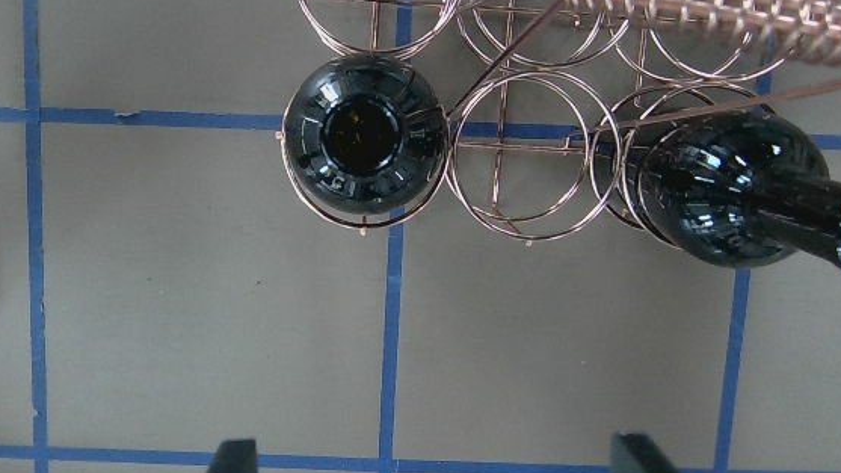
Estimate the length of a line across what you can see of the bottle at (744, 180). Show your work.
Real size ≈ 7.0 cm
Endpoints: (738, 267), (749, 110)
Size in the image = √((749 − 738)² + (267 − 110)²) = 157 px
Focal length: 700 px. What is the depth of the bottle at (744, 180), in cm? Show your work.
Distance = focal length × real size ÷ size in the image = 700 × 7.0 ÷ 157 = 31.2 cm
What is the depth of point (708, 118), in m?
0.323
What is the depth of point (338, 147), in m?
0.211
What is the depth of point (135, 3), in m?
0.453
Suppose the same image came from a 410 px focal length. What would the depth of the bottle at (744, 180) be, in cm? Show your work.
Distance = focal length × real size ÷ size in the image = 410 × 7.0 ÷ 157 = 18.3 cm
